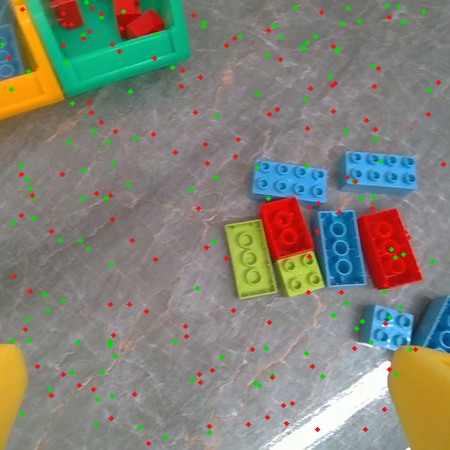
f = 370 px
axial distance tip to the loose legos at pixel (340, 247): 8.1 in.
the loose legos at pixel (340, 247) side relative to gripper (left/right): Right.
